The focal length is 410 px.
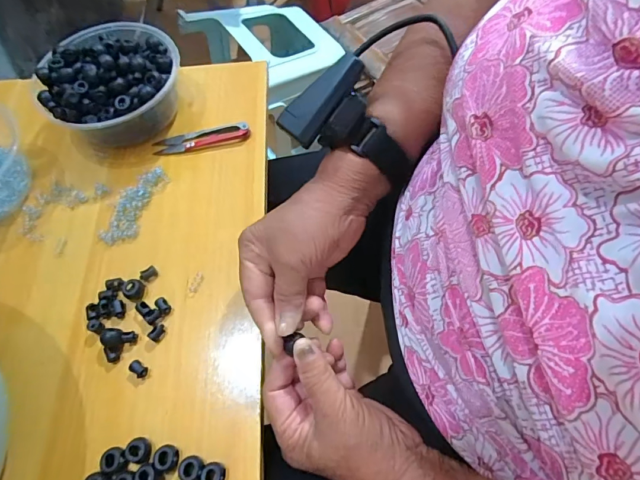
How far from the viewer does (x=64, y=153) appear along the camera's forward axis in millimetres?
427

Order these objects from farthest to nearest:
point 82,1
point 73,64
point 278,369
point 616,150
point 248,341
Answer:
point 82,1 > point 73,64 > point 248,341 > point 278,369 > point 616,150

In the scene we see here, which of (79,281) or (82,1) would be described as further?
(82,1)

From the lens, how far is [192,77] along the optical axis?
47.4 cm

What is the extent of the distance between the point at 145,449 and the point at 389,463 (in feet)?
0.576

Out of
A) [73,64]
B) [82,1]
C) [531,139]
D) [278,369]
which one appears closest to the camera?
[531,139]

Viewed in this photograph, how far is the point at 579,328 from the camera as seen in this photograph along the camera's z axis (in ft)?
0.516

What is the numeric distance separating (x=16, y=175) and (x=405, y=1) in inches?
34.82

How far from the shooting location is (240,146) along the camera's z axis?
42.6cm

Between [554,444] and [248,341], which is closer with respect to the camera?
[554,444]

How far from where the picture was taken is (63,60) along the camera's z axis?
404 millimetres

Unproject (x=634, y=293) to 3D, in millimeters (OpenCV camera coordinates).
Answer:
(115, 19, 149)

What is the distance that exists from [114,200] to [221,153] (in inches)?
4.48

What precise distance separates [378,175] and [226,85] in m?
0.262

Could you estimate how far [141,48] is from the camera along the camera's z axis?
1.379 ft

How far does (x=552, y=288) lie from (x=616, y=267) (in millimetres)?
23

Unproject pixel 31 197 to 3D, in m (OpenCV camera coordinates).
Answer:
(-0.287, -0.043, 0.406)

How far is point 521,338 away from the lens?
0.592 feet

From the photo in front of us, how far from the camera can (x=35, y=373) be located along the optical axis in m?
0.334

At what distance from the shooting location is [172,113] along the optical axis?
45.1 centimetres

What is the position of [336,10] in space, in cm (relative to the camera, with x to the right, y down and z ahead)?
(4.4, -59.5, 105.9)

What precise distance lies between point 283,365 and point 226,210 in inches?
6.58

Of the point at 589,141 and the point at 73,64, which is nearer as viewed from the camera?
the point at 589,141
